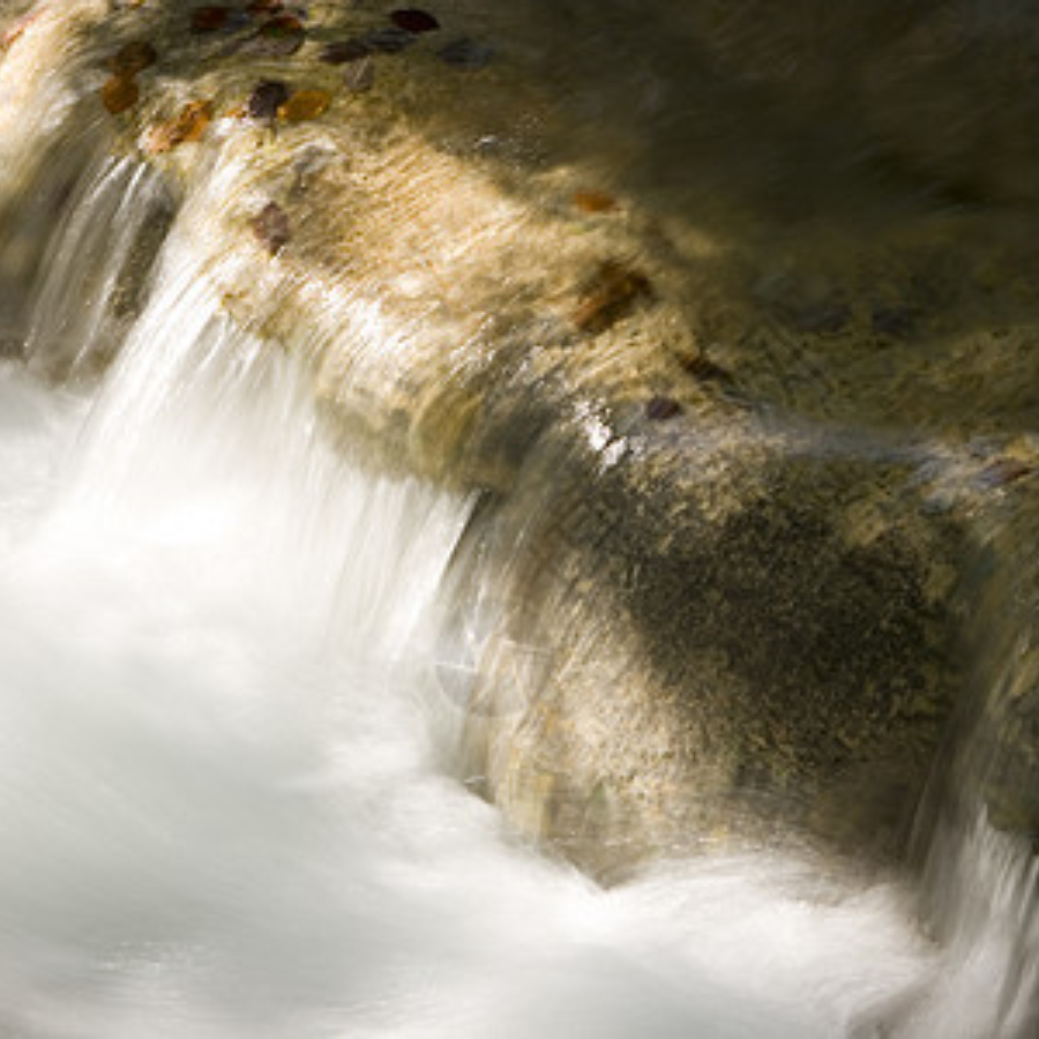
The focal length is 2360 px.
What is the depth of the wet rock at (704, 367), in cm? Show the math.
Opposite edges: (678, 354), (730, 378)
True span: about 9.4 cm
Span in the image = sqrt((730 - 678)^2 + (378 - 354)^2) = 57 px
Depth = focal length * true span / span in the image = 2360 * 9.4 / 57 = 389.2 cm
